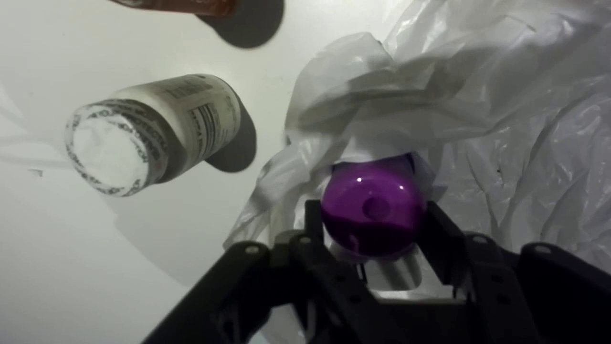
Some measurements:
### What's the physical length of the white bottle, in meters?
Around 0.091 meters.

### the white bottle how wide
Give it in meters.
Around 0.044 meters.

